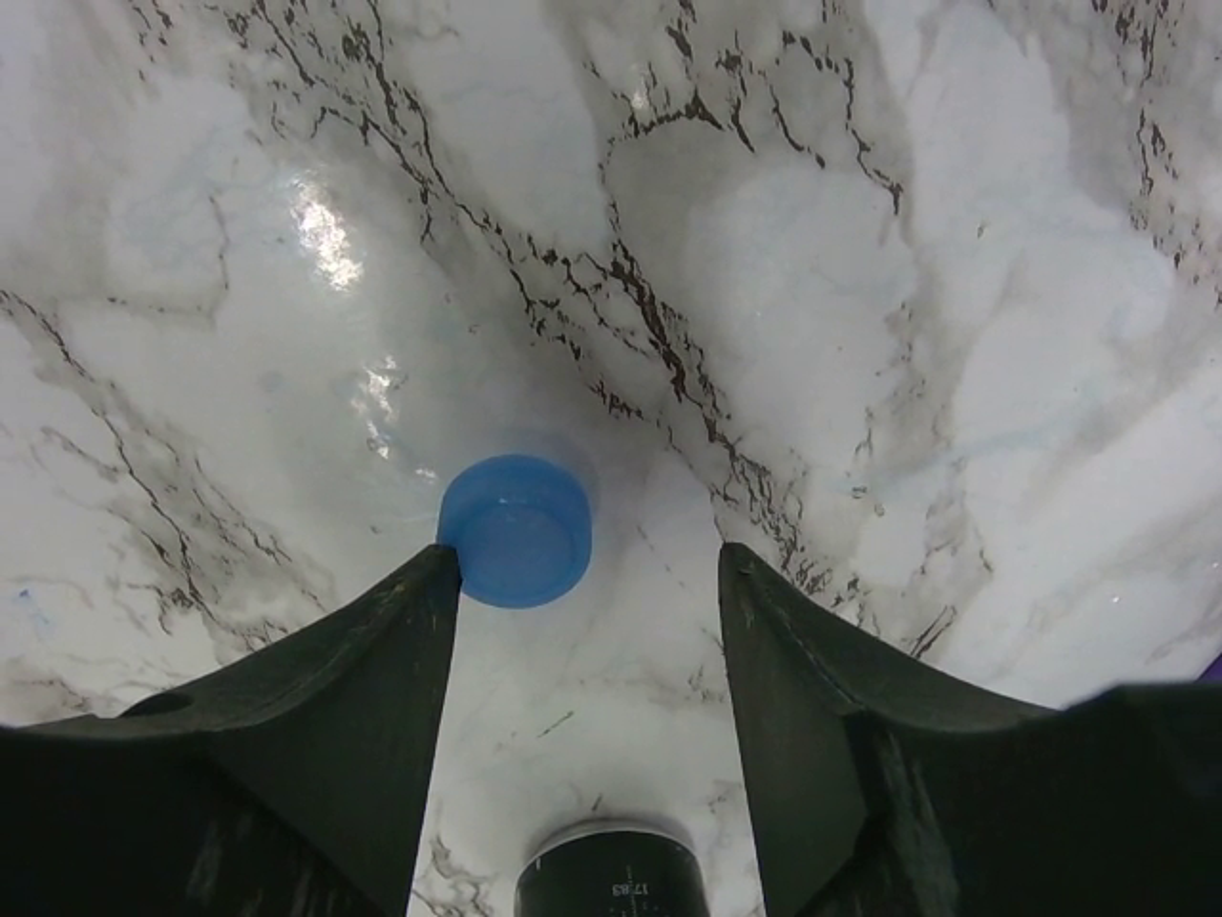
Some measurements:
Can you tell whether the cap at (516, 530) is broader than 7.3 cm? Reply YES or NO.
NO
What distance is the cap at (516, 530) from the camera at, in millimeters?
150
